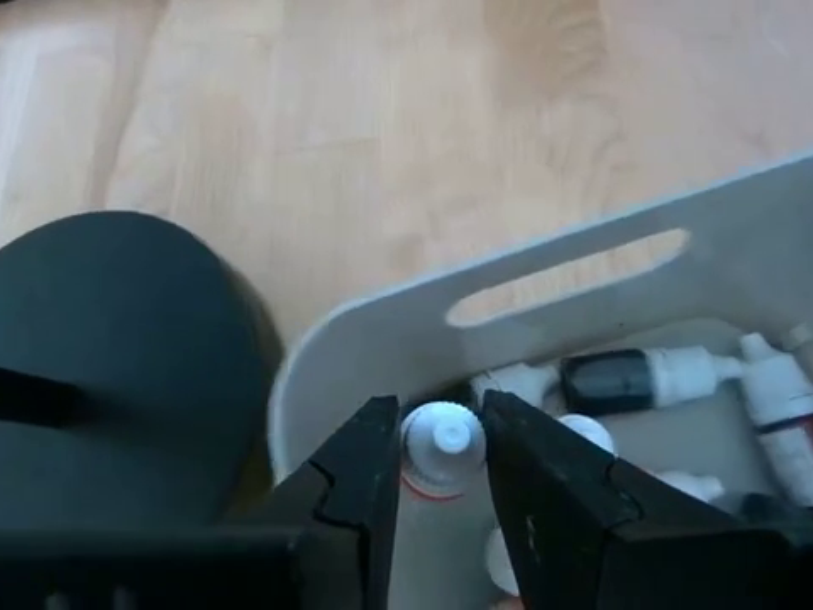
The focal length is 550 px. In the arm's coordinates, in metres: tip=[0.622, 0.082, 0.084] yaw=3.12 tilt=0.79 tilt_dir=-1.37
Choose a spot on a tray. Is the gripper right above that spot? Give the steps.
Tray: pixel (790, 194)
Going straight down, the gripper lands at: (437, 407)
Gap right in the image ≈ 0.073 m
Gap up in the image ≈ 0.039 m
Image right, in the arm's axes = (cos(yaw), sin(yaw)) = (cos(3.12), sin(3.12)) = (-1.000, 0.022)
Image up, in the arm's axes = (-sin(yaw), cos(yaw)) = (-0.022, -1.000)
Move = gap right * image right + gap up * image up = 0.073 * (-1.000, 0.022) + 0.039 * (-0.022, -1.000) = (-0.074, -0.037) m
Goal = tip + move = (0.622, 0.082) + (-0.074, -0.037) = (0.548, 0.045) m
Length of the move = sqrt((-0.074)^2 + (-0.037)^2) = 0.083 m
Lined up (within 0.02 m)? 0.083 >= 0.02, so no
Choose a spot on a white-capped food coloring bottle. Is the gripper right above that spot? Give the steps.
White-capped food coloring bottle: pixel (441, 444)
Going straight down, the gripper lands at: (437, 407)
Gap right in the image ≈ 0.002 m
Gap up in the image ≈ -0.009 m
Image right, in the arm's axes = (cos(yaw), sin(yaw)) = (cos(3.12), sin(3.12)) = (-1.000, 0.022)
Image up, in the arm's axes = (-sin(yaw), cos(yaw)) = (-0.022, -1.000)
Move = gap right * image right + gap up * image up = 0.002 * (-1.000, 0.022) + (-0.009) * (-0.022, -1.000) = (-0.002, 0.009) m
Goal = tip + move = (0.622, 0.082) + (-0.002, 0.009) = (0.620, 0.091) m
Length of the move = sqrt((-0.002)^2 + 0.009^2) = 0.009 m
Lined up (within 0.02 m)? 0.009 < 0.02, so yes
